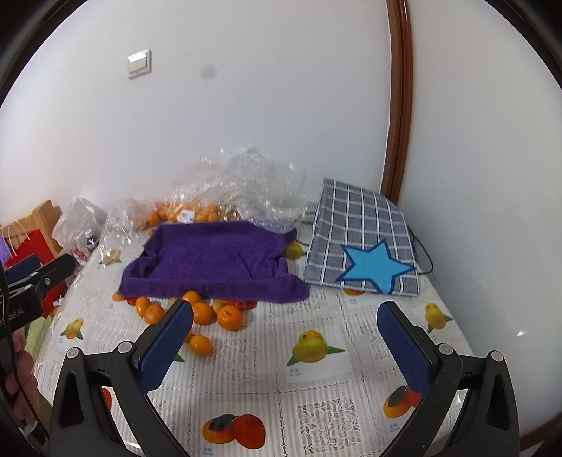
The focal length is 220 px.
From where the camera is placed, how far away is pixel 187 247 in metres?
0.495

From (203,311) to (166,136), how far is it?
1.774 feet

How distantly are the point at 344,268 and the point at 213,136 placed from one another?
1.691 ft

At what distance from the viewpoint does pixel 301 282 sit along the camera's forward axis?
38.9 centimetres

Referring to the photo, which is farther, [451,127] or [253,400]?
[451,127]

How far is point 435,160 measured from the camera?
448 mm

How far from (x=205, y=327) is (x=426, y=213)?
2.016 feet

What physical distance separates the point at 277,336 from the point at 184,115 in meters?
0.628

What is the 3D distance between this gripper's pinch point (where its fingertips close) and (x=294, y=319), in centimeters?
23.7

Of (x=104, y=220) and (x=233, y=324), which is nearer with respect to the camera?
(x=233, y=324)

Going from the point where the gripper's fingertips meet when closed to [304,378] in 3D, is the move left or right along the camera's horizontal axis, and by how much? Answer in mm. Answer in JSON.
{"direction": "right", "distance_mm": 26}

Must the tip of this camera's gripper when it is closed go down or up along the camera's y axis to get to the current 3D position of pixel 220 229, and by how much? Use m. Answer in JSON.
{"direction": "up", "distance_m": 0.061}

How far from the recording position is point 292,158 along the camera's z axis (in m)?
0.634

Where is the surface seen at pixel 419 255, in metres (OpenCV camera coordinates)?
(0.396, 0.046, 0.547)

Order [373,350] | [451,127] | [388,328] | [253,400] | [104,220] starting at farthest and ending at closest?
[104,220] > [451,127] > [373,350] > [253,400] > [388,328]

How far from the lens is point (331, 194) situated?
552 mm

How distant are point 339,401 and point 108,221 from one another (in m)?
0.699

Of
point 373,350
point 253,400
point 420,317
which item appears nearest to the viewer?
point 253,400

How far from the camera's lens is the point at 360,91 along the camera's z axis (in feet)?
1.699

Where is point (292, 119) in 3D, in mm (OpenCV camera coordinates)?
(22, -351, 565)

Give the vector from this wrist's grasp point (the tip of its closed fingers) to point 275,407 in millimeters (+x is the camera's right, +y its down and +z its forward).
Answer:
(-13, 186, 95)

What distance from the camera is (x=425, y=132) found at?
1.517 ft

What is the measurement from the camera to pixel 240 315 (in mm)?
323

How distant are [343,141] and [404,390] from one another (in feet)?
2.146

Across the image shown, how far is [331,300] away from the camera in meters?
0.375

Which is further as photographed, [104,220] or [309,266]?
[104,220]

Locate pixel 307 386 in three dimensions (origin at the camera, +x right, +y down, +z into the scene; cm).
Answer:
(3.1, 20.3, 24.9)
